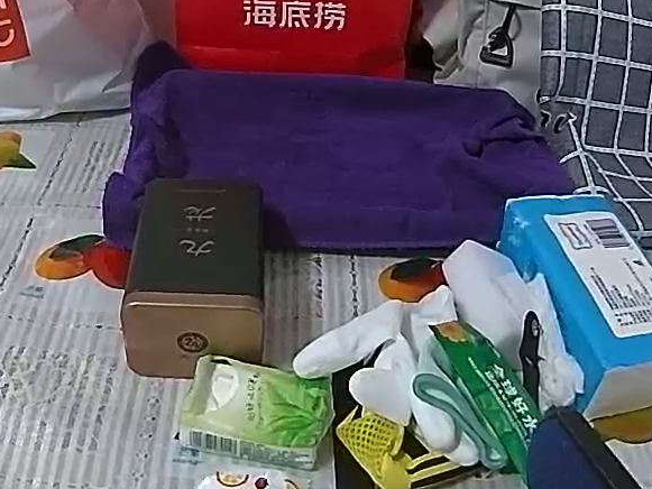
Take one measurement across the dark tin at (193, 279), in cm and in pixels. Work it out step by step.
Physical size ~ 7.8 cm
Edges: (126, 279), (263, 279)
Size in pixels = 263 - 126 = 137 px
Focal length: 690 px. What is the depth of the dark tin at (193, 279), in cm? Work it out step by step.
Distance = focal length * physical size / size in pixels = 690 * 7.8 / 137 = 39.3 cm
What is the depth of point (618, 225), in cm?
43.9
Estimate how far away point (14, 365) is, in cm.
41.0
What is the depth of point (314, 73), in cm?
66.1
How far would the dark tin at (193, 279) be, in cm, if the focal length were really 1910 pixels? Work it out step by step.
Distance = focal length * physical size / size in pixels = 1910 * 7.8 / 137 = 108.7 cm
